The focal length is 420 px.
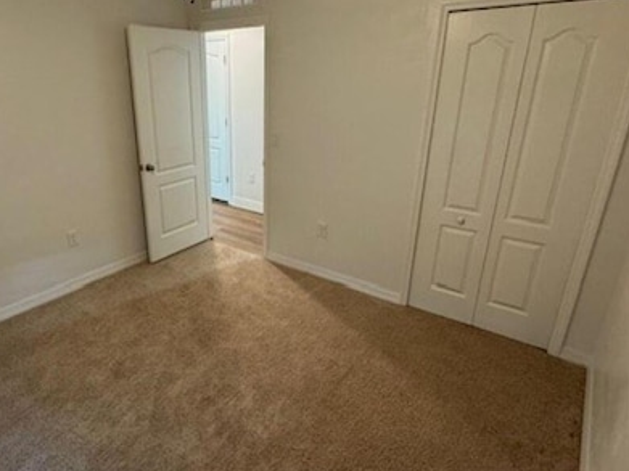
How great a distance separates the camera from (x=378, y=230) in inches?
124

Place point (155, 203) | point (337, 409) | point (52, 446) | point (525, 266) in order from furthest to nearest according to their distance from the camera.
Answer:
point (155, 203) → point (525, 266) → point (337, 409) → point (52, 446)

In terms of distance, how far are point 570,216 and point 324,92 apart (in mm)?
1654

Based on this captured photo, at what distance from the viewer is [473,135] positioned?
8.80 feet

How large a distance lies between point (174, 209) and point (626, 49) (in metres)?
3.11

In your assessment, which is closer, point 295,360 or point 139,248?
point 295,360

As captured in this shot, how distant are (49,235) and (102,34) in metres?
1.53

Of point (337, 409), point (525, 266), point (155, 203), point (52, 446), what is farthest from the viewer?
point (155, 203)

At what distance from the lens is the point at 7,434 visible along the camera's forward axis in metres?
1.77

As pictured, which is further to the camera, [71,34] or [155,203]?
[155,203]

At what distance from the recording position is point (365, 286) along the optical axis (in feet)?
11.0

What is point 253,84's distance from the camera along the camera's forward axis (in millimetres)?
4691

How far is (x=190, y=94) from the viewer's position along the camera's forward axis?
3.48 m

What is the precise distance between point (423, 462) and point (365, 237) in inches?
62.7

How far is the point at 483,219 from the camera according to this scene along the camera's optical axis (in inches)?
110

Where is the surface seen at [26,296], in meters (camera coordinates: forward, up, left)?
(2.70, -0.44, 2.07)

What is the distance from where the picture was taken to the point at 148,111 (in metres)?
3.11

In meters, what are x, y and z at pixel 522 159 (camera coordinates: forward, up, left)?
(2.60, 0.44, -1.13)

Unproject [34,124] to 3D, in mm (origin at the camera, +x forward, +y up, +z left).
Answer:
(2473, 746, 1880)

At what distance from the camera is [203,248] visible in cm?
392

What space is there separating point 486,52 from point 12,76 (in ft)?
9.37

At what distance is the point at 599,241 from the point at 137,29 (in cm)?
321
